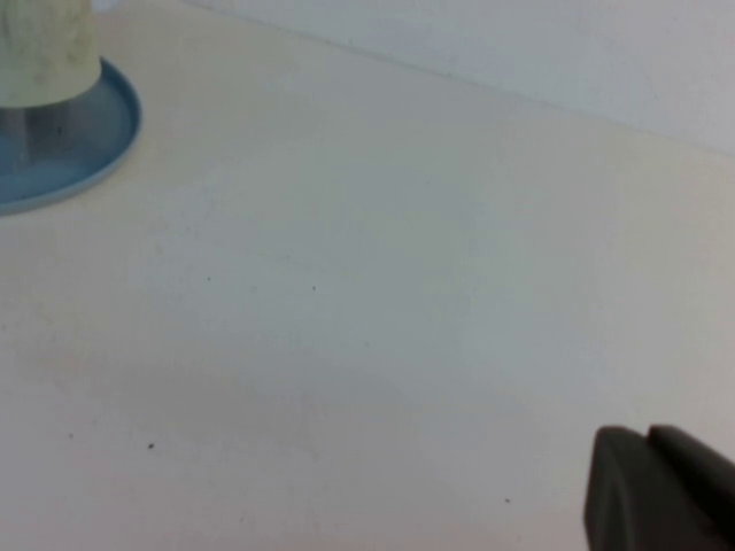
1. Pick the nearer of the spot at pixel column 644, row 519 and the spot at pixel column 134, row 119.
the spot at pixel column 644, row 519
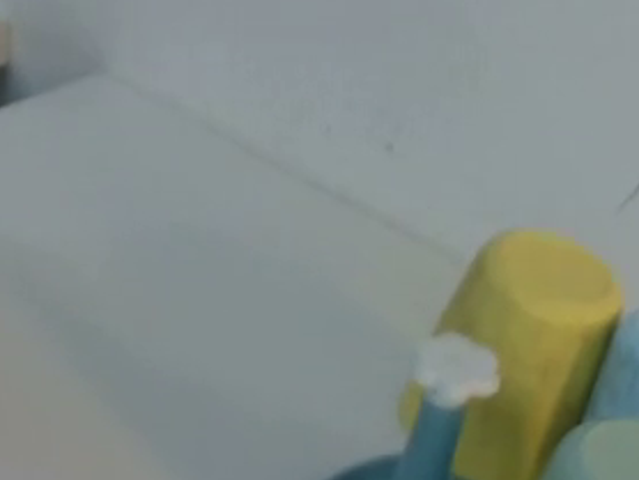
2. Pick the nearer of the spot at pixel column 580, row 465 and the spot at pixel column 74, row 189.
the spot at pixel column 580, row 465
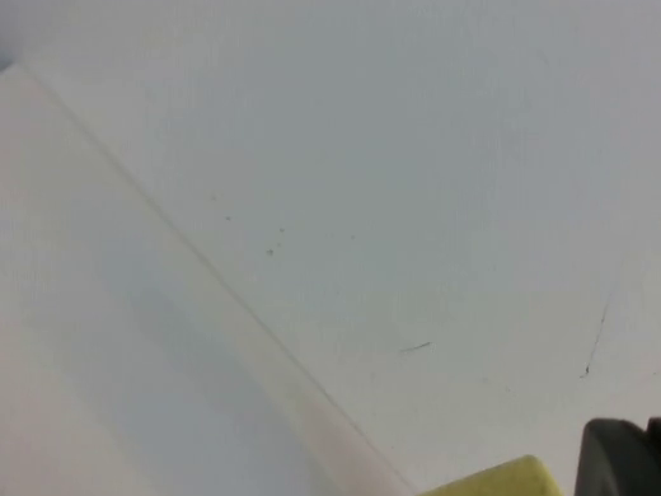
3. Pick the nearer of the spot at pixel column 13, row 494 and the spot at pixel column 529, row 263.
the spot at pixel column 13, row 494
